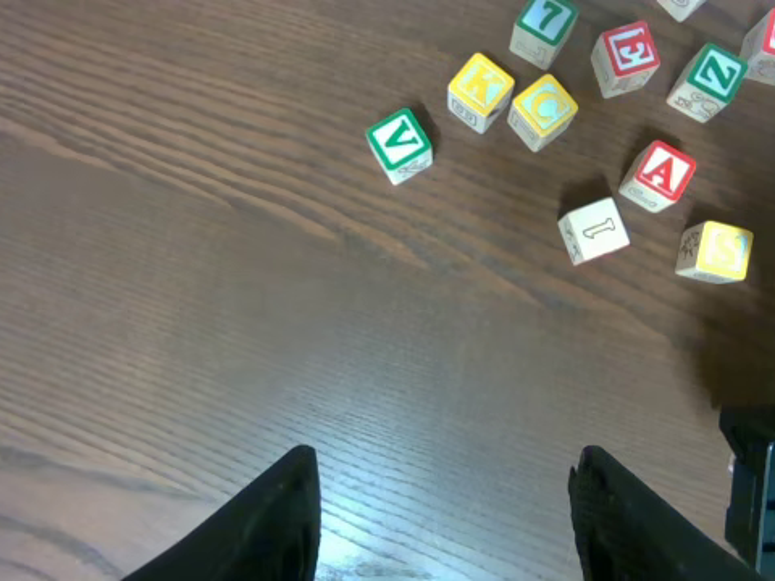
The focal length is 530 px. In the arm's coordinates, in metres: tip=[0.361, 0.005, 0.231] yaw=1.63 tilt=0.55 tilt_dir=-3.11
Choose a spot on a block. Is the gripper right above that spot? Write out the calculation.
Block: at (716, 250)
Where the gripper would land: (433, 381)
Error right in the picture ≈ 0.165 m
Error up in the picture ≈ 0.079 m
Picture right, in the arm's axes = (cos(yaw), sin(yaw)) = (cos(1.63), sin(1.63)) = (-0.059, 0.998)
Picture up, in the arm's axes = (-sin(yaw), cos(yaw)) = (-0.998, -0.059)
Move = error right · picture right + error up · picture up = 0.165 · (-0.059, 0.998) + 0.079 · (-0.998, -0.059) = (-0.089, 0.160) m
New position = tip + move = (0.361, 0.005) + (-0.089, 0.160) = (0.272, 0.165) m
Distance to move = √((-0.089)² + 0.160²) = 0.183 m
Lined up (within 0.02 m)? 0.183 ≥ 0.02, so no
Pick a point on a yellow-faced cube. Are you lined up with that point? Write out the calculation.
Yellow-faced cube: at (481, 83)
Where the gripper would land: (433, 381)
Error right in the picture ≈ 0.028 m
Error up in the picture ≈ 0.181 m
Picture right, in the arm's axes = (cos(yaw), sin(yaw)) = (cos(1.63), sin(1.63)) = (-0.059, 0.998)
Picture up, in the arm's axes = (-sin(yaw), cos(yaw)) = (-0.998, -0.059)
Move = error right · picture right + error up · picture up = 0.028 · (-0.059, 0.998) + 0.181 · (-0.998, -0.059) = (-0.182, 0.017) m
New position = tip + move = (0.361, 0.005) + (-0.182, 0.017) = (0.179, 0.022) m
Distance to move = √((-0.182)² + 0.017²) = 0.183 m
Lined up (within 0.02 m)? 0.183 ≥ 0.02, so no
